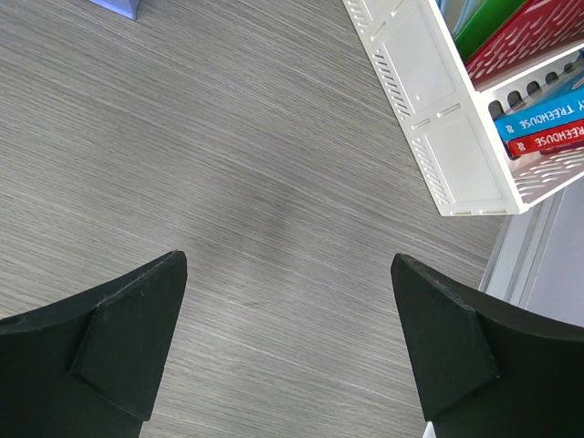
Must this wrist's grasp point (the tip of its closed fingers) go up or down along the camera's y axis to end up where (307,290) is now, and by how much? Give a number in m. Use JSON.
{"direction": "down", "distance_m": 0.042}

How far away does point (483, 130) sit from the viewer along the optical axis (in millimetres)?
230

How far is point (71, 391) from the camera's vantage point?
7.4 centimetres

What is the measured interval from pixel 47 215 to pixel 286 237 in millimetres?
177

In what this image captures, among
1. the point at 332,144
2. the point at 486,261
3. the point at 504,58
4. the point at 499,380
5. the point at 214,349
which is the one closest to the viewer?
the point at 499,380

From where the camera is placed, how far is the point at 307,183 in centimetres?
29.6

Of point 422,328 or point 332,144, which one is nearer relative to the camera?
point 422,328

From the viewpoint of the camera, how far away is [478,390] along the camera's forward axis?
0.081 m

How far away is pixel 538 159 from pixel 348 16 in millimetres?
217

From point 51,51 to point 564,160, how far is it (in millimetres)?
406

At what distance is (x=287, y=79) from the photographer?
0.294 m

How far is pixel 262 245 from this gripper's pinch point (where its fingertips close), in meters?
0.141

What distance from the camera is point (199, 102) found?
280 mm

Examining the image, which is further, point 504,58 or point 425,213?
point 425,213

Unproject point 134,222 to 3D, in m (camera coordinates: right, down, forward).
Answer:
(-0.120, 0.003, 0.270)

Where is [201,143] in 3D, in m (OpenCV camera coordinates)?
(-0.072, -0.059, 0.280)

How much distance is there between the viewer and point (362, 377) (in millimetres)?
305

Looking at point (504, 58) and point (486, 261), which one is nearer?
point (504, 58)

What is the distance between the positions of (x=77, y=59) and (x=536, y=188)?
35.1cm

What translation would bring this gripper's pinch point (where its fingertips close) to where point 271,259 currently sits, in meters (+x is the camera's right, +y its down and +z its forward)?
(-0.015, 0.015, 0.141)

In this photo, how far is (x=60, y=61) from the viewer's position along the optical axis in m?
0.260

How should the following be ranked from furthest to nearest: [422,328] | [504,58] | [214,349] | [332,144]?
[332,144] > [214,349] > [504,58] > [422,328]

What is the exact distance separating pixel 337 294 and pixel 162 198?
0.161 meters

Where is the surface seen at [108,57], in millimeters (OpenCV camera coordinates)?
(-140, -122, 267)

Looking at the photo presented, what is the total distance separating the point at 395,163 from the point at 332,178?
59 mm

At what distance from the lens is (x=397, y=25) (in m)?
0.256

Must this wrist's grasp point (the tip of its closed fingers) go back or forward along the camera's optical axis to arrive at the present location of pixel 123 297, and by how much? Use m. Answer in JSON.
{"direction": "back", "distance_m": 0.054}
